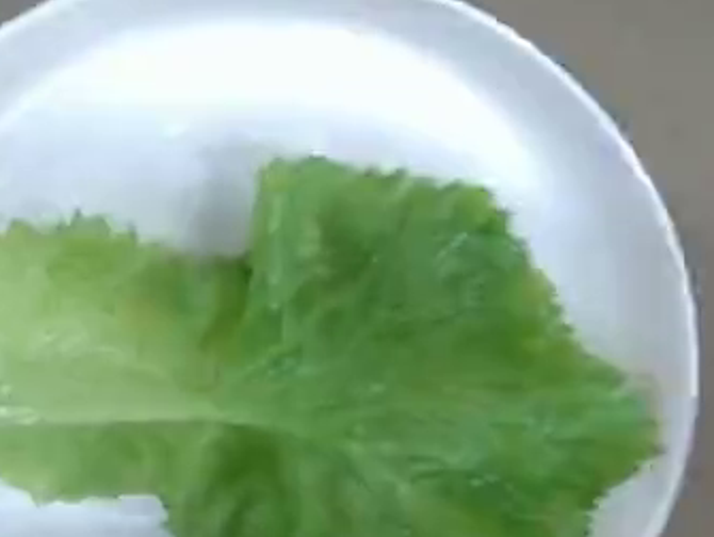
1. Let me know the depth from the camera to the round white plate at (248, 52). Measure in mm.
161 millimeters.
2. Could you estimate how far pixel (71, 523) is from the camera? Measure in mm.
183 millimeters.
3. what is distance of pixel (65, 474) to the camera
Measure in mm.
174 millimeters.
